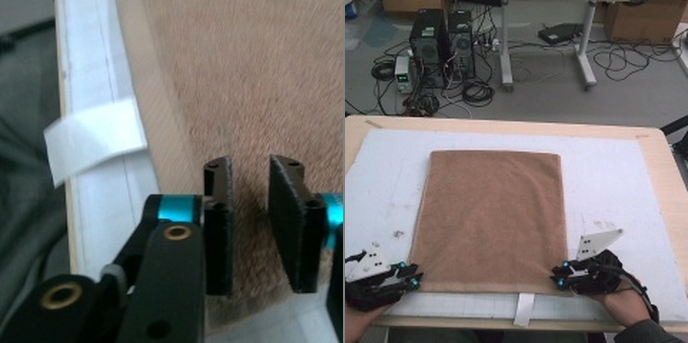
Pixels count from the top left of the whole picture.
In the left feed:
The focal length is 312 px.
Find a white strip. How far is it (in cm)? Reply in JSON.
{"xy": [93, 139], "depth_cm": 15.1}
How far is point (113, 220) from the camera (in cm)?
12.8
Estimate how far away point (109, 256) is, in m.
0.10
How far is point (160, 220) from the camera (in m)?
0.08
